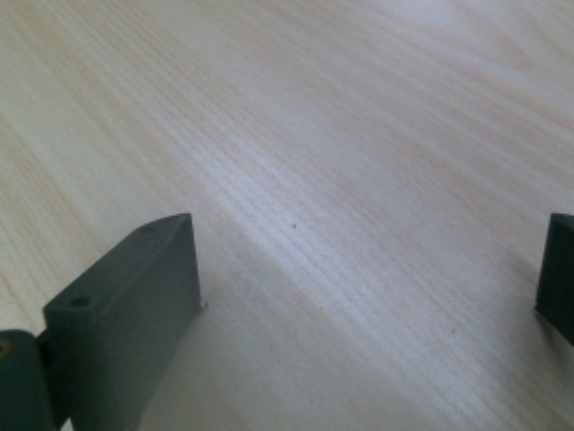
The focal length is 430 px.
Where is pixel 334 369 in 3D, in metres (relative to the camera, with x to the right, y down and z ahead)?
(0.011, 0.034, 0.095)

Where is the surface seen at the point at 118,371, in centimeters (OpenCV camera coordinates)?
(-2.5, 2.3, 6.7)

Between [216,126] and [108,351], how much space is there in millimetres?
82

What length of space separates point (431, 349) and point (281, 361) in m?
0.034

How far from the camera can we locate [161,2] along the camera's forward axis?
0.527ft

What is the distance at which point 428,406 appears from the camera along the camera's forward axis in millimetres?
89

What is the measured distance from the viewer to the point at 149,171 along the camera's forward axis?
125 millimetres

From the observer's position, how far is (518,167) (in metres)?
0.114

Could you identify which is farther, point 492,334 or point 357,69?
point 357,69

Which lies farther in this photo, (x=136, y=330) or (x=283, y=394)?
(x=283, y=394)

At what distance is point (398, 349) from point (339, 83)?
0.083 meters

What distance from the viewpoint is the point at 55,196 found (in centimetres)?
12.4

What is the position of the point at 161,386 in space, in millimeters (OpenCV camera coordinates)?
(-27, 38, 97)

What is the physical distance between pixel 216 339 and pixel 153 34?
110 millimetres

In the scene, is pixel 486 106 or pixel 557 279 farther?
pixel 486 106

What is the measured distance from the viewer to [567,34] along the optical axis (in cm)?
13.7

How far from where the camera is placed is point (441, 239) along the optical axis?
0.107 metres

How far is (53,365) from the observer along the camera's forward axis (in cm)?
6.3

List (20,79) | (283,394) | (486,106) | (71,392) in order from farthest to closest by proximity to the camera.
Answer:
1. (20,79)
2. (486,106)
3. (283,394)
4. (71,392)

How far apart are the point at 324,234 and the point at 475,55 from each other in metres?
0.082

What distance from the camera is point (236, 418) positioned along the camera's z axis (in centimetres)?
9.2

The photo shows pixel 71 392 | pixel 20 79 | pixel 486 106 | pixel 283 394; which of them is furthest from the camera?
pixel 20 79

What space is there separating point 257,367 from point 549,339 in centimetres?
6.7
